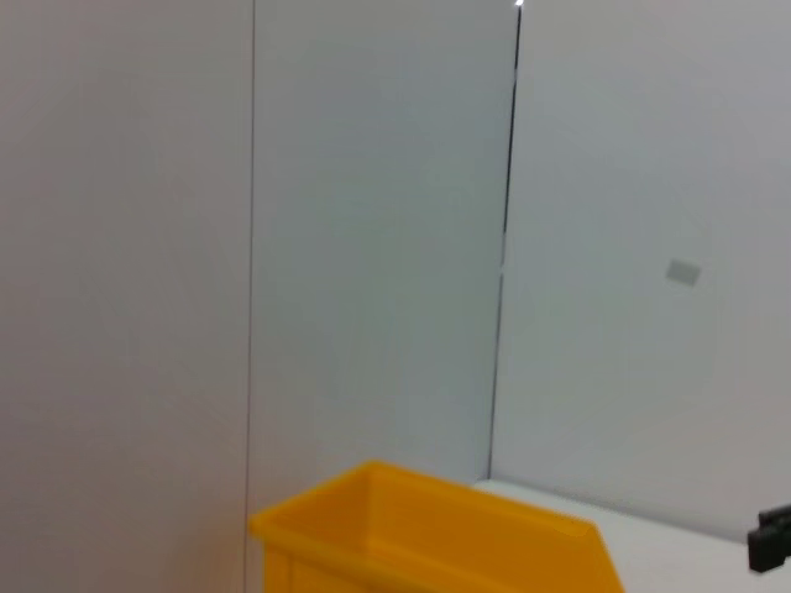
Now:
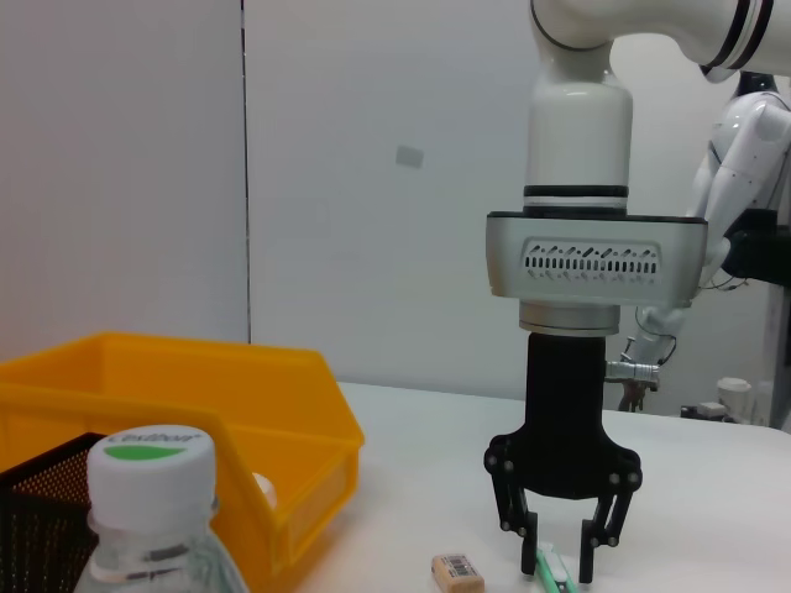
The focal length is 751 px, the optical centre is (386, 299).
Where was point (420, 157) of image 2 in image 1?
[695, 275]
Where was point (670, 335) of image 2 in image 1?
out of view
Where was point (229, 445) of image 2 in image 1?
out of view
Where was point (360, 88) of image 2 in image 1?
[629, 199]
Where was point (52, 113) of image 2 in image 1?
[340, 245]
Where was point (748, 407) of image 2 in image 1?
out of view
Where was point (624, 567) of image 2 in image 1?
out of view
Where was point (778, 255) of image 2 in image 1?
out of view
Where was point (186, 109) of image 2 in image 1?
[451, 223]
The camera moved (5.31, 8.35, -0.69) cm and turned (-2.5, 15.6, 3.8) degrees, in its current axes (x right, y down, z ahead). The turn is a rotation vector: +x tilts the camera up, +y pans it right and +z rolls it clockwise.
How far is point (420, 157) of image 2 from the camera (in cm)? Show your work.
Match in image 1: (695, 275)
Lens distortion: small
With the camera's turn undone = (695, 275) rotated by (2.5, -15.6, -3.8) degrees = (473, 232)
Disparity in y = 232 - 157 = 75 px
Pixels from centre = 232 - 299 = -67 px
Depth = (focal length * move down - pixels from centre * move ahead) / disparity = (751 * 8.35 - (-67) * (-0.69)) / 75 = (6270.85 - 46.23) / 75 = 6224.62 / 75 = 83.0 cm
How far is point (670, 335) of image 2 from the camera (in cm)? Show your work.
Match in image 1: out of view, so can't triangulate
Estimated depth ≈ 192.5 cm
